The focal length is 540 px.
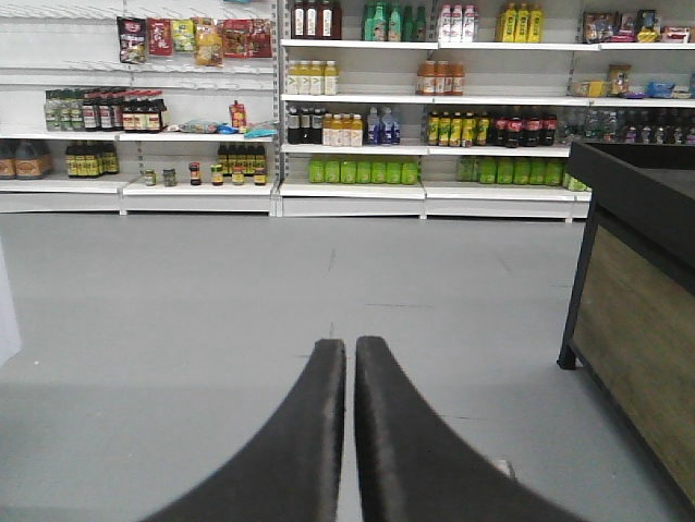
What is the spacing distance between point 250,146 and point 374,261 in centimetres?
130.4

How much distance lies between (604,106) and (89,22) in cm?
315.1

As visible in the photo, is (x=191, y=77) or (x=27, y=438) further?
(x=191, y=77)

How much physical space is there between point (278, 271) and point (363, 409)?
2.455 meters

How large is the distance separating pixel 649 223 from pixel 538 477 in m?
0.675

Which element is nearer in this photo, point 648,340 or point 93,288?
point 648,340

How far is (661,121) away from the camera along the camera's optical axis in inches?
127.48

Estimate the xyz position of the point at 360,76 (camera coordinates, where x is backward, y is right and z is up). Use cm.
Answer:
(-332.7, 7.6, 115.0)

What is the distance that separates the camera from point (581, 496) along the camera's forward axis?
132.0 centimetres

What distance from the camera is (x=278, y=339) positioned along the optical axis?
196.5 cm

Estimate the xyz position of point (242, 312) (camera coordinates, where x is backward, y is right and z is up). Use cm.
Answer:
(-215.2, -42.0, -20.4)

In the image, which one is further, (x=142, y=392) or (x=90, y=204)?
(x=90, y=204)

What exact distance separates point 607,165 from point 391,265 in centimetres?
136.0

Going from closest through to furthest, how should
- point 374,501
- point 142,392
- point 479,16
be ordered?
point 374,501
point 142,392
point 479,16

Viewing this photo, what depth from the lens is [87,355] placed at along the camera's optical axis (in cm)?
184.2

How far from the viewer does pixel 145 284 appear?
2368mm

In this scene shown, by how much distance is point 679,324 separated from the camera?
3.892 ft

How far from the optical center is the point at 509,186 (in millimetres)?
3404

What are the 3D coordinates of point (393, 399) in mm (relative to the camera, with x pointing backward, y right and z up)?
(-90, 8, -23)

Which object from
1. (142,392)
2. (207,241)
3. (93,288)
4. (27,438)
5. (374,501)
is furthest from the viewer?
(207,241)

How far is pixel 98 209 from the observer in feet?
10.746

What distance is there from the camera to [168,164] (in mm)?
3509

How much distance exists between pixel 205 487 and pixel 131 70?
3708 mm
